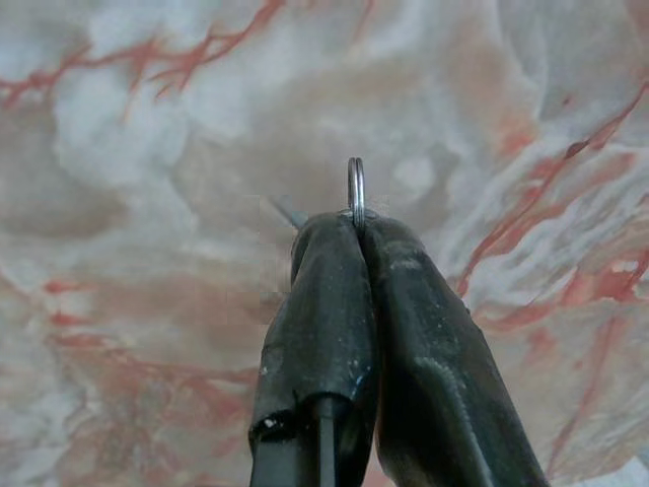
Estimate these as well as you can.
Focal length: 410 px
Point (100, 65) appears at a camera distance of 0.170 m.
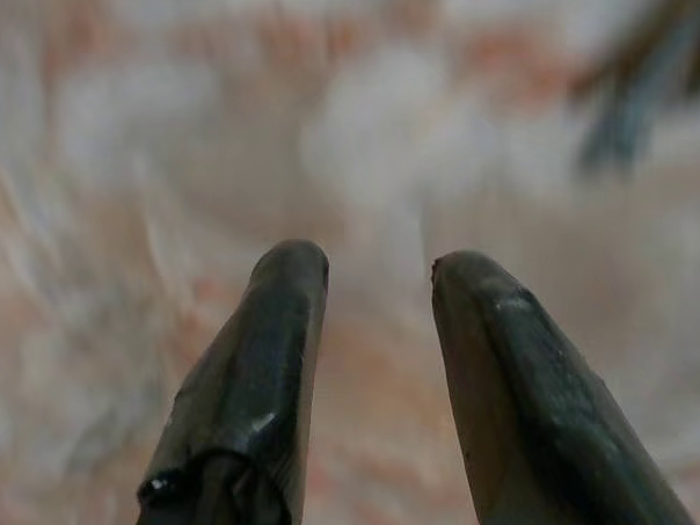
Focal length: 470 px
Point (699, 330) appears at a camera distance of 0.190 m.
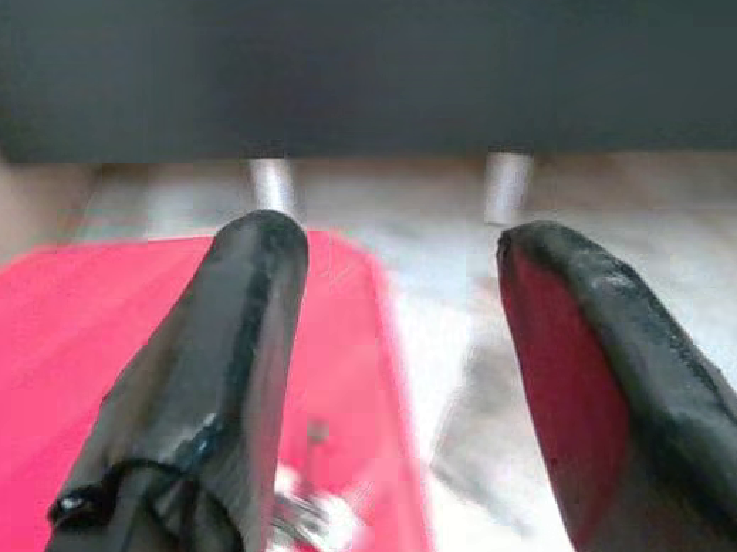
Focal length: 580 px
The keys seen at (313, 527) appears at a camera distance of 0.258 m.
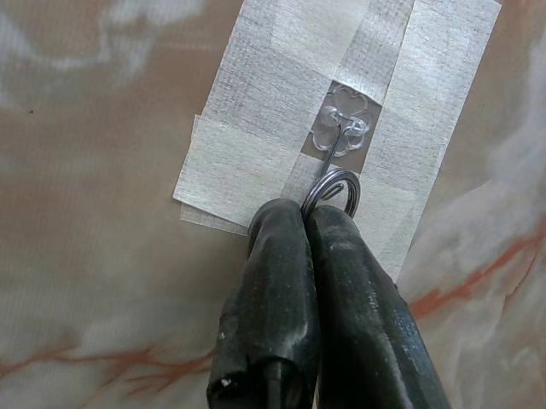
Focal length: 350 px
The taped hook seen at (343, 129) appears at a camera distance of 0.117 m.
